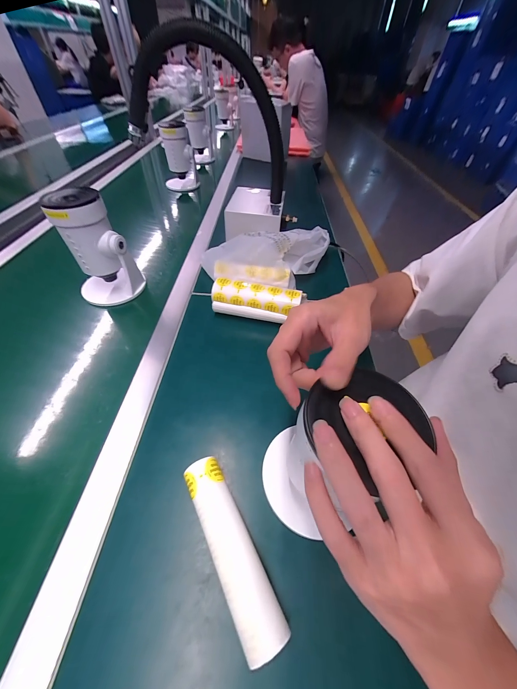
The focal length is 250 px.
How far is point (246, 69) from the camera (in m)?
0.46
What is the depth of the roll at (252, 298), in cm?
46.7
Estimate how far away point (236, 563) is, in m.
0.23
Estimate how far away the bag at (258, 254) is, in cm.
55.4
